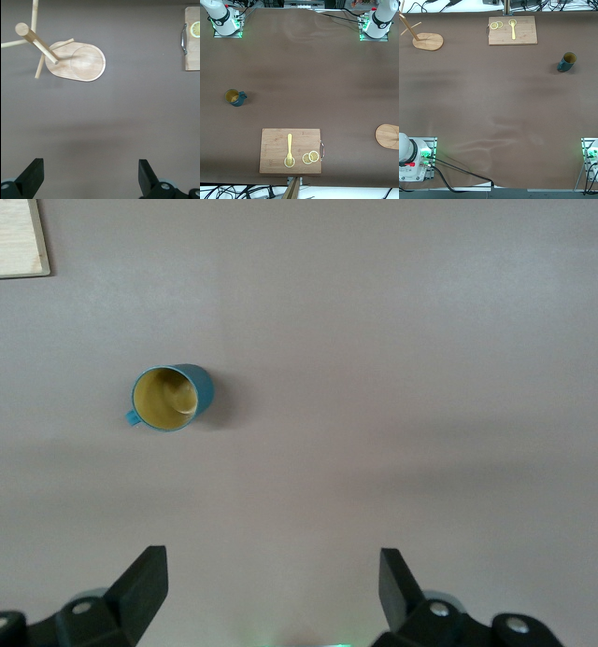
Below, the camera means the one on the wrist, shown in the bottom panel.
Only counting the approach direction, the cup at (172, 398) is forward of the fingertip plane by 0.38 meters.
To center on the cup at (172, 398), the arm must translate left.
